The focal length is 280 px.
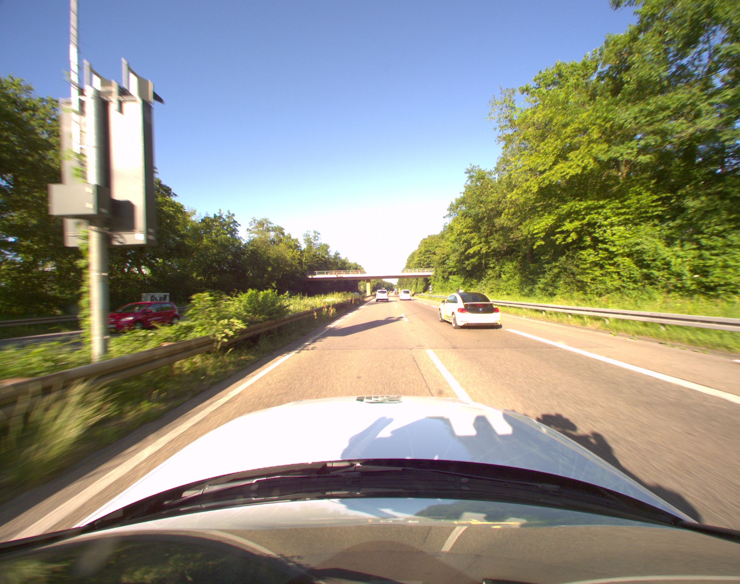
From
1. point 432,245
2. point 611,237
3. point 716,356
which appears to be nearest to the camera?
point 716,356

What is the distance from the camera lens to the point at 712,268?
9.70m

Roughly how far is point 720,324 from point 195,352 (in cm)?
1171

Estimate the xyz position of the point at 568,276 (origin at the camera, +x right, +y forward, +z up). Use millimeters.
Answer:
(12417, 17782, 890)

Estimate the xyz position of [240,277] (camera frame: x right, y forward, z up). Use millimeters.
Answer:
(-19017, 38986, 1812)

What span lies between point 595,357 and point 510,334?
11.3 ft

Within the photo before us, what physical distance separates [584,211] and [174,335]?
1738 centimetres

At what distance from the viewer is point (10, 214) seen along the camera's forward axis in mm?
15132

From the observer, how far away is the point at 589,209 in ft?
45.0

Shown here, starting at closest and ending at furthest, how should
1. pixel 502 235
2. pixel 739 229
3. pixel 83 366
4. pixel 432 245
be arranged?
pixel 83 366
pixel 739 229
pixel 502 235
pixel 432 245

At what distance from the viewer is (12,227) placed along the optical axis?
14411 mm

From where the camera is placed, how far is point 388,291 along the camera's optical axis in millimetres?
39571

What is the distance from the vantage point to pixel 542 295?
19868 mm

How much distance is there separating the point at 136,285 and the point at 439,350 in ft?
93.3

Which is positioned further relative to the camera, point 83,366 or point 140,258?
point 140,258

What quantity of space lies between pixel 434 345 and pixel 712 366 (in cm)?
538

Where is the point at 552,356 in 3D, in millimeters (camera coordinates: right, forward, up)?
(4087, 6377, -1494)

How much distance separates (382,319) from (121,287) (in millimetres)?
21785

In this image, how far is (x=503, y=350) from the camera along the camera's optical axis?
696cm

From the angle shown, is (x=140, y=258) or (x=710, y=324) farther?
(x=140, y=258)

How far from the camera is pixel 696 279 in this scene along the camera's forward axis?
10475 millimetres

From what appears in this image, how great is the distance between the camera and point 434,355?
21.5 ft

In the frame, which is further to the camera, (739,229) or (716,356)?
(739,229)
